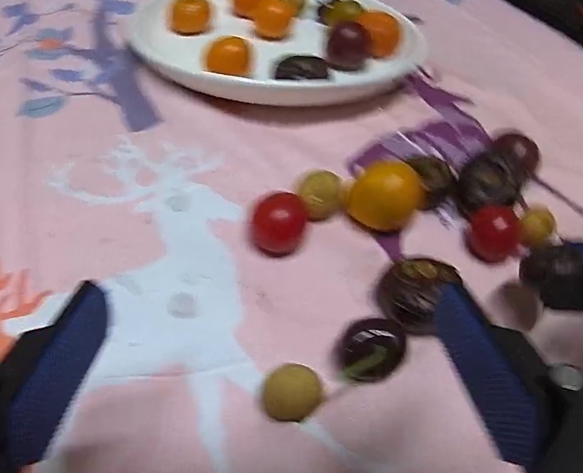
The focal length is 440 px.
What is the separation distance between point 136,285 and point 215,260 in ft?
0.135

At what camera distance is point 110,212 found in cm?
22.7

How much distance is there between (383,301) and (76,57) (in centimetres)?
32.3

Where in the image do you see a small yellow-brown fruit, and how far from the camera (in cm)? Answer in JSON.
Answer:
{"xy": [292, 391], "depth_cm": 15.9}

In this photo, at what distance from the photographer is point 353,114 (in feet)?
1.013

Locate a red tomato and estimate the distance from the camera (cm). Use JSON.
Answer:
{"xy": [279, 222], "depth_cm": 21.1}

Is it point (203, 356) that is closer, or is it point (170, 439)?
point (170, 439)

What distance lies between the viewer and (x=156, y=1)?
14.26 inches

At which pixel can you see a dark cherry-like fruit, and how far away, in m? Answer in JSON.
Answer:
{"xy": [372, 348], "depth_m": 0.172}

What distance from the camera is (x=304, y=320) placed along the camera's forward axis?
200 millimetres

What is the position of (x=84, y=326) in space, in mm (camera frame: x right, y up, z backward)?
(-47, -22, -94)

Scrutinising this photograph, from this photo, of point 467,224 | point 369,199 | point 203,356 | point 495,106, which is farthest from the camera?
point 495,106

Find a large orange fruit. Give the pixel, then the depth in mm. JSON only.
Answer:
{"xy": [383, 195], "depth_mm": 224}

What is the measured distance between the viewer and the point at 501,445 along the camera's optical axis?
7.7cm

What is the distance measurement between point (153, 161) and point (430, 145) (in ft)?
0.612

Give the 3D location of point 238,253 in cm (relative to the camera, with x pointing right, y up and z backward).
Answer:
(-2.7, -0.9, -22.2)

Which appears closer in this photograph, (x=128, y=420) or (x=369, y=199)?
(x=128, y=420)

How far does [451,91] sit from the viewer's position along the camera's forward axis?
356 mm

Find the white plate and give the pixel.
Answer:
(411,55)

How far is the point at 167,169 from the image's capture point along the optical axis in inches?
10.05

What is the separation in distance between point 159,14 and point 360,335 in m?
0.343

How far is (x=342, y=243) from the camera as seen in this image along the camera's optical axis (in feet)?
0.769
